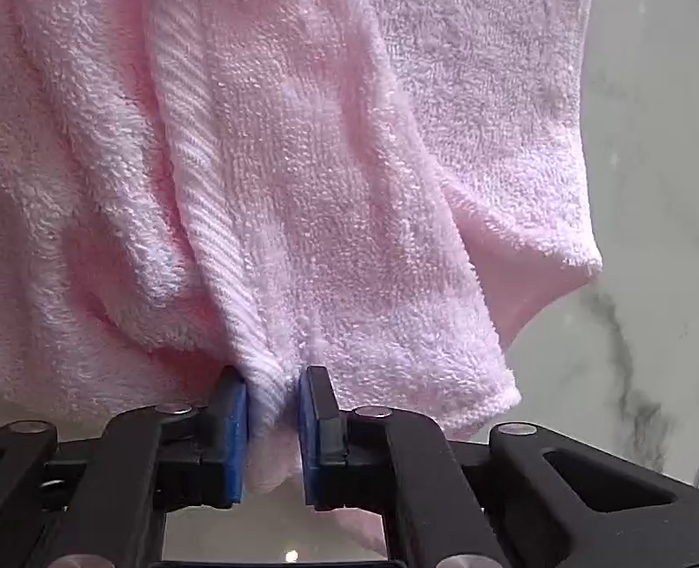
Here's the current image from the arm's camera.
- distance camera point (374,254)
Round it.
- 0.14 metres
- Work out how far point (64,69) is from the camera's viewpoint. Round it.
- 0.11 metres
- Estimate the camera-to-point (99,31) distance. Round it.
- 0.11 metres
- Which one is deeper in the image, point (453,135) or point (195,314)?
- Point (453,135)
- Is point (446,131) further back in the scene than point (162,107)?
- Yes
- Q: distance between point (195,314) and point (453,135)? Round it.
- 0.09 metres
